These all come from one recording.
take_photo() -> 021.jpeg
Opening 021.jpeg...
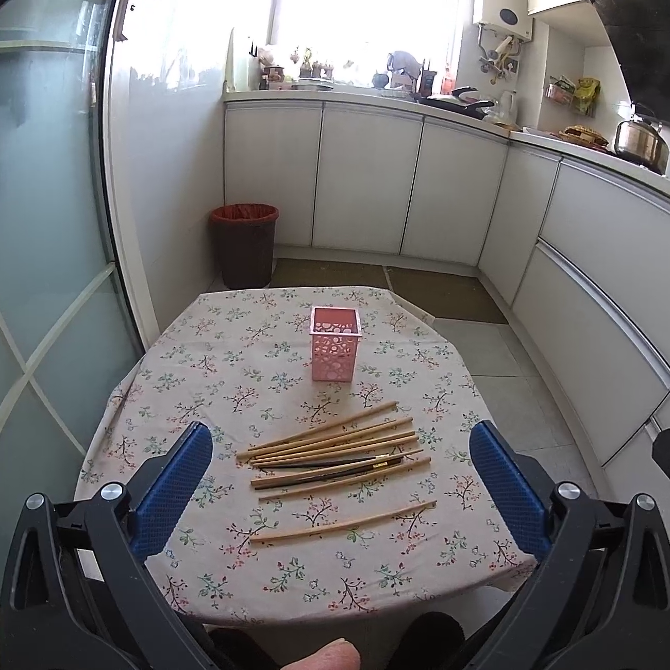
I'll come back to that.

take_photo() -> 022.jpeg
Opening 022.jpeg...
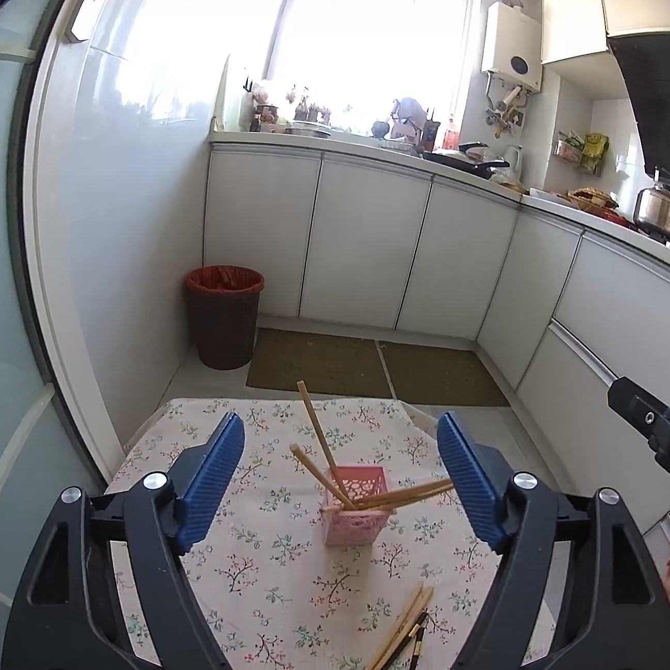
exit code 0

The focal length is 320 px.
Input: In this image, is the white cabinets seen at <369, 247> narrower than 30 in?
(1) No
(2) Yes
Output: (2)
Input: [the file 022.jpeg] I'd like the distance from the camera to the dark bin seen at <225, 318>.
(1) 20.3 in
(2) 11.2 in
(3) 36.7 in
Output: (3)
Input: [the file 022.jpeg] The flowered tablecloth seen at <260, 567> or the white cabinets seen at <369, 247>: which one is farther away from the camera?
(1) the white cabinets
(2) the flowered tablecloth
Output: (1)
